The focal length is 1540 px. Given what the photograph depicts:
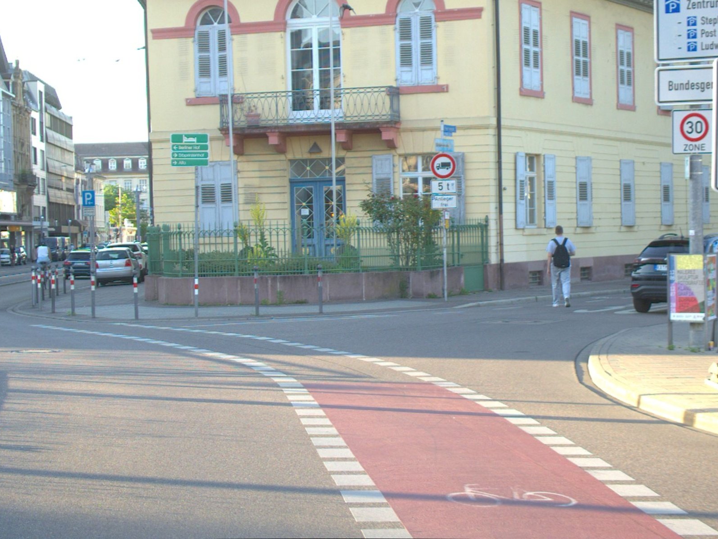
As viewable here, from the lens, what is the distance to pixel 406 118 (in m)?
40.6

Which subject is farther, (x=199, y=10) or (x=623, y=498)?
(x=199, y=10)

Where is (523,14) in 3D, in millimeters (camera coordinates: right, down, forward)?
(4372, -6753, 41034)

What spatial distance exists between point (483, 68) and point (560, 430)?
88.9ft

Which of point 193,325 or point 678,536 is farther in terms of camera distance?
point 193,325

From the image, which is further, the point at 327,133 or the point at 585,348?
the point at 327,133

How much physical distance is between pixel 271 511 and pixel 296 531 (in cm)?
59

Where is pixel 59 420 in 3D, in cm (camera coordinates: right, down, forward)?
(-271, 136, 1389)

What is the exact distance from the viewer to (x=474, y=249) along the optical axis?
38.9 meters

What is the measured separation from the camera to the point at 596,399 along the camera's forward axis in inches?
653

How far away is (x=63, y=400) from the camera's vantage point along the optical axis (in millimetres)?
15663

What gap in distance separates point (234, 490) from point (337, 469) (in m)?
1.24

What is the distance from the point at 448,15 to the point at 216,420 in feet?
104

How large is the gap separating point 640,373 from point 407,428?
5.33 m

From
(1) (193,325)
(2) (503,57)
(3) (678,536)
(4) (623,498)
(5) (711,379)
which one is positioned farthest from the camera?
(2) (503,57)

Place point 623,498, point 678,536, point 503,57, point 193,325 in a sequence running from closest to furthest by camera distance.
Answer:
1. point 678,536
2. point 623,498
3. point 193,325
4. point 503,57

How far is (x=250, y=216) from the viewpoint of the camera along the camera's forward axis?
127 feet

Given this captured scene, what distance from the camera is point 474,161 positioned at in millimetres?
40095

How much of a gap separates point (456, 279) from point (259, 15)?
957 centimetres

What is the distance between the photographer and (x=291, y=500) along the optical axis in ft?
32.3

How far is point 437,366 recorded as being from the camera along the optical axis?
66.5ft

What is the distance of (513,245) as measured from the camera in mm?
40437

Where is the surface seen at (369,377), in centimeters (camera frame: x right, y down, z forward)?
(12, 130, 1884)
